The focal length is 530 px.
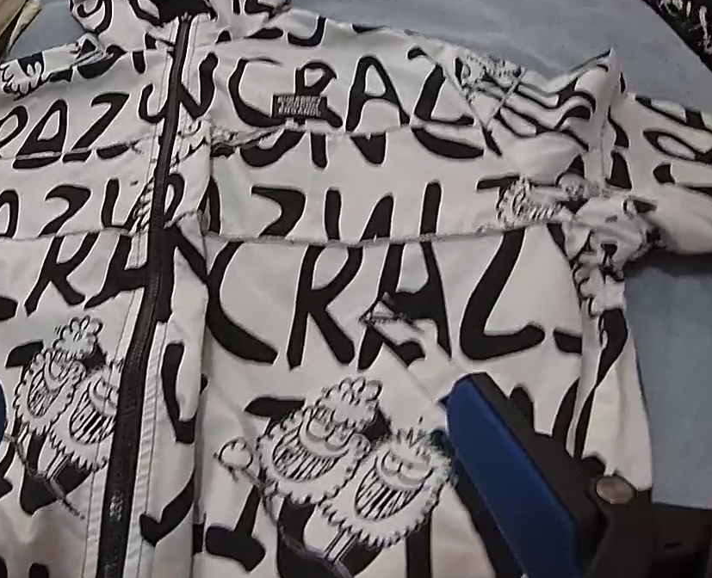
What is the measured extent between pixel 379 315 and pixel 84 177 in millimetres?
266

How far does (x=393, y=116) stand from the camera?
0.416 metres

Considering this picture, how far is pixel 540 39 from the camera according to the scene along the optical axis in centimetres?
49.4

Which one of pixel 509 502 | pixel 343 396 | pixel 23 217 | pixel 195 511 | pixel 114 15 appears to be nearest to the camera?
pixel 509 502

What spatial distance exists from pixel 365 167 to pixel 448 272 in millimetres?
113

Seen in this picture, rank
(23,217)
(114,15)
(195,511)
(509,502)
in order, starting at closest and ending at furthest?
(509,502) < (195,511) < (23,217) < (114,15)

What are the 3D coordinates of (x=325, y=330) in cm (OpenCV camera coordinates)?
(-1.8, 2.5, 32.1)

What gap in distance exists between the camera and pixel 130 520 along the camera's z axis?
0.215 metres

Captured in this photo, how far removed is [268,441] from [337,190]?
18.9 centimetres

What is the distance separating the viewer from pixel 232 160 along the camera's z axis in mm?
392

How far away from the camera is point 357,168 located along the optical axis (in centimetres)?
39.2

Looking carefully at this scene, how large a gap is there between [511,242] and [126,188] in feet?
0.943

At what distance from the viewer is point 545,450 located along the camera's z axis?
91 mm

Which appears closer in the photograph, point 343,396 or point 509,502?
point 509,502

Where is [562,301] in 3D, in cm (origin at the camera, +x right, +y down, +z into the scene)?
(12.1, 1.0, 29.2)

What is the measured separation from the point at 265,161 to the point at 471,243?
17.1cm

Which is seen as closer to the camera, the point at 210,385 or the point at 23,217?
the point at 210,385

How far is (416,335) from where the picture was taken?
30.8cm

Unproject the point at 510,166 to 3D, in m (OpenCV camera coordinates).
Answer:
(0.117, -0.085, 0.373)

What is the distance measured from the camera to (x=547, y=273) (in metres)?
0.306

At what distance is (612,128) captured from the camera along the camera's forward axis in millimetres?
414

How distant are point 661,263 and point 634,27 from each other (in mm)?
352

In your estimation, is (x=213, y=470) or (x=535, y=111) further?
(x=535, y=111)
